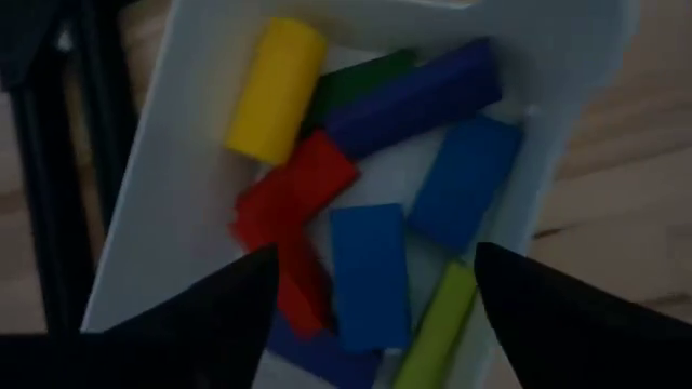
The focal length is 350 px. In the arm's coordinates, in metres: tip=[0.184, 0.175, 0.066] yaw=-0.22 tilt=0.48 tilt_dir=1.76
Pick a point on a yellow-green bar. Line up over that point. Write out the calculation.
Yellow-green bar: at (424, 367)
Going straight down, the gripper lands at: (389, 253)
Error right in the picture ≈ 0.013 m
Error up in the picture ≈ -0.052 m
Picture right, in the arm's axes = (cos(yaw), sin(yaw)) = (cos(-0.22), sin(-0.22)) = (0.976, -0.218)
Picture up, in the arm's axes = (-sin(yaw), cos(yaw)) = (0.218, 0.976)
Move = error right * picture right + error up * picture up = 0.013 * (0.976, -0.218) + (-0.052) * (0.218, 0.976) = (0.001, -0.054) m
New position = tip + move = (0.184, 0.175) + (0.001, -0.054) = (0.185, 0.121) m
Length of the move = sqrt(0.001^2 + (-0.054)^2) = 0.054 m
Lined up to begin with (within 0.02 m)? 0.054 >= 0.02, so no
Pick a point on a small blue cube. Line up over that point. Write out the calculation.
Small blue cube: at (371, 277)
Going straight down, the gripper lands at: (389, 253)
Error right in the picture ≈ -0.007 m
Error up in the picture ≈ -0.010 m
Picture right, in the arm's axes = (cos(yaw), sin(yaw)) = (cos(-0.22), sin(-0.22)) = (0.976, -0.218)
Picture up, in the arm's axes = (-sin(yaw), cos(yaw)) = (0.218, 0.976)
Move = error right * picture right + error up * picture up = -0.007 * (0.976, -0.218) + (-0.010) * (0.218, 0.976) = (-0.009, -0.008) m
New position = tip + move = (0.184, 0.175) + (-0.009, -0.008) = (0.175, 0.167) m
Length of the move = sqrt((-0.009)^2 + (-0.008)^2) = 0.012 m
Lined up to begin with (within 0.02 m)? 0.012 < 0.02, so yes
